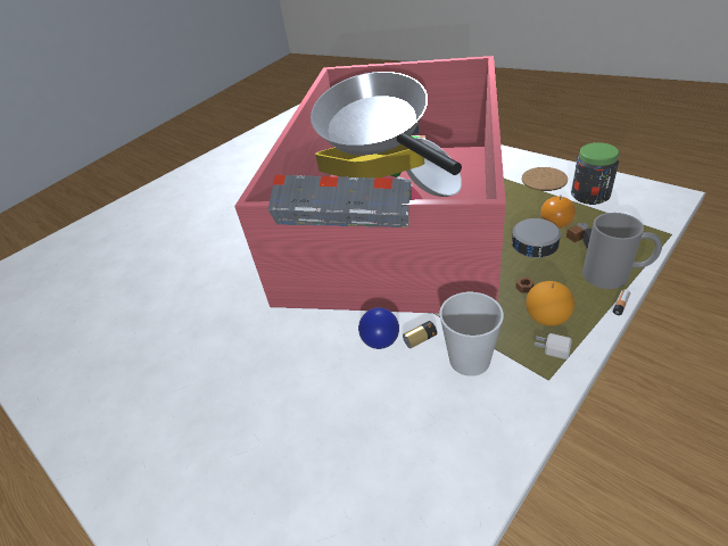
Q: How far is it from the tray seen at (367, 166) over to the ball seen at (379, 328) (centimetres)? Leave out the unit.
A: 30.7
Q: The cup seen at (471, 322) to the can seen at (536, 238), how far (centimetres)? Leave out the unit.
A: 25.4
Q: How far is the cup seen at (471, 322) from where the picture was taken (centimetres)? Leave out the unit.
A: 74.1
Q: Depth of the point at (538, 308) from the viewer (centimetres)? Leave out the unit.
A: 74.6
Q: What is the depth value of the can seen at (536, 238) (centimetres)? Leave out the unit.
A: 89.1
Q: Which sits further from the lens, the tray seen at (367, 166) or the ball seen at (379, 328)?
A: tray
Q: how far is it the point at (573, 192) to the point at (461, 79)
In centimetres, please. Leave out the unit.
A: 37.4
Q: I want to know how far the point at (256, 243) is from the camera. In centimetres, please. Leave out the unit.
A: 79.1
